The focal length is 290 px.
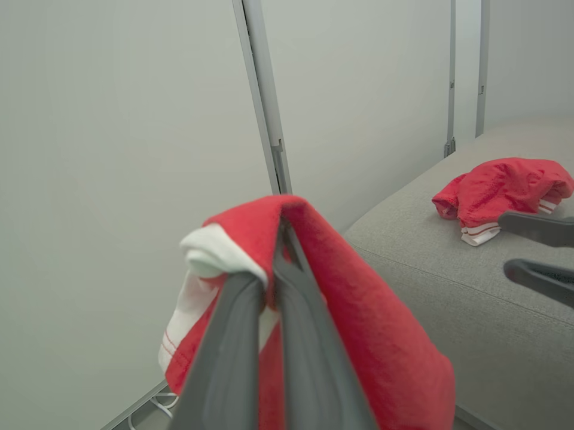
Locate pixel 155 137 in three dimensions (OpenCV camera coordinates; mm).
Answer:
(-254, -152, 552)

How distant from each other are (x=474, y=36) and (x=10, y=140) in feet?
5.354

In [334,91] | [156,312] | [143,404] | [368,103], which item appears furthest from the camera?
[368,103]

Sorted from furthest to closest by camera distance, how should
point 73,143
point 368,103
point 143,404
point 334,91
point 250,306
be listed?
point 368,103, point 334,91, point 143,404, point 73,143, point 250,306

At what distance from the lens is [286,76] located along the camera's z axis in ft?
2.421

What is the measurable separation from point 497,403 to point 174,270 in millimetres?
605

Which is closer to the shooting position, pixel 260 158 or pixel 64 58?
pixel 64 58

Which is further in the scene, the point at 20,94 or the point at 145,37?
the point at 145,37

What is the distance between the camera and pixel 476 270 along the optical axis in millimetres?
426

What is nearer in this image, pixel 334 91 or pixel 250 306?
pixel 250 306

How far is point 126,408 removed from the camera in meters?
0.622

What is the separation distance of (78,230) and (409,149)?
120.8cm

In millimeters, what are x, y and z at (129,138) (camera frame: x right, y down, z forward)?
(-289, -140, 519)

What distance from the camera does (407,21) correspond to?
103.5 cm

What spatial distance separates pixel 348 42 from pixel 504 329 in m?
0.824

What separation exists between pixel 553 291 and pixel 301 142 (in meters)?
0.751

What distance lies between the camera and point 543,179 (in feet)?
1.342

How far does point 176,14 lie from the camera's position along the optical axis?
52.7 cm

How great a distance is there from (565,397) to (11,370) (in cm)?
80.5

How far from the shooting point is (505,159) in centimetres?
46.0

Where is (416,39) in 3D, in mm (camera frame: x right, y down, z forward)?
(497, -676, 1099)

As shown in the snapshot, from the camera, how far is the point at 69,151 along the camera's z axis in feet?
1.510

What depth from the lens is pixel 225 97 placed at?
0.636m
